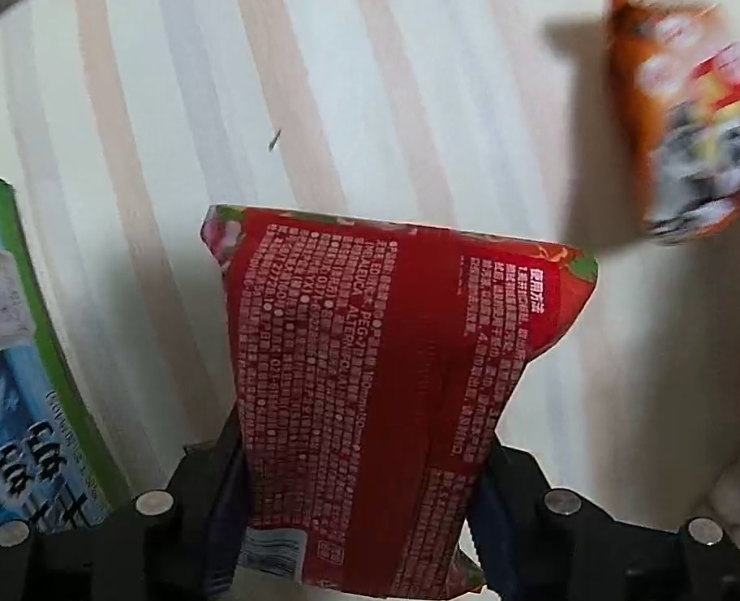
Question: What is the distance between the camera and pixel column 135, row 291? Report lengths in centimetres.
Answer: around 14.5 centimetres

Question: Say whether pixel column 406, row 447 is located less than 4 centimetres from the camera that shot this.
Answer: nope

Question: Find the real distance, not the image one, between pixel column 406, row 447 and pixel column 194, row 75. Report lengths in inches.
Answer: around 4.8 inches

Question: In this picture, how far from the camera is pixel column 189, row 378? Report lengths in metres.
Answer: around 0.150 metres

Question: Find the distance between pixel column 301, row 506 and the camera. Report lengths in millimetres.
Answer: around 91 millimetres

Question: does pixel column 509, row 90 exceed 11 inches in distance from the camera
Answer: nope

